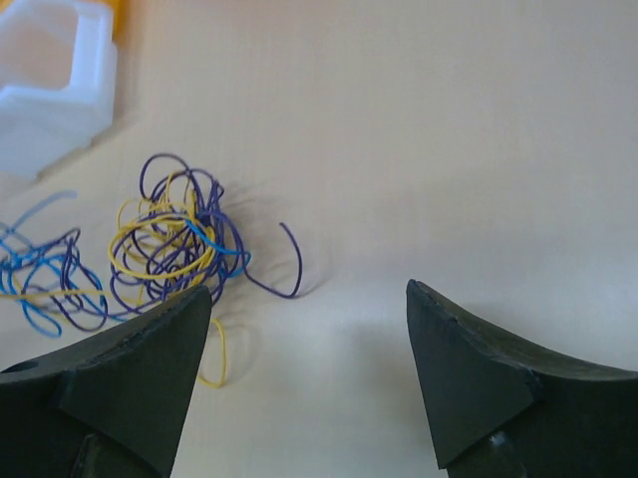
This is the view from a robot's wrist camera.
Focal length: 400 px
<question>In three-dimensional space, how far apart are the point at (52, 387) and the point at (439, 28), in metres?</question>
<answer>That's roughly 0.239 metres.</answer>
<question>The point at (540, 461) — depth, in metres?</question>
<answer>The point at (540, 461) sits about 0.063 metres away.</answer>
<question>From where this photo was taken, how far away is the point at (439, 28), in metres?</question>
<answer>Around 0.219 metres.</answer>
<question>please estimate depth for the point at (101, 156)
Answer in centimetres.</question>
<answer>The camera is 36.0 centimetres from the point at (101, 156).</answer>
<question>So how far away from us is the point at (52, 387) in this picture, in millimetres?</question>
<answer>Its depth is about 62 millimetres.</answer>
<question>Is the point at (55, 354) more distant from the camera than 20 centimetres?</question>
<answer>No</answer>
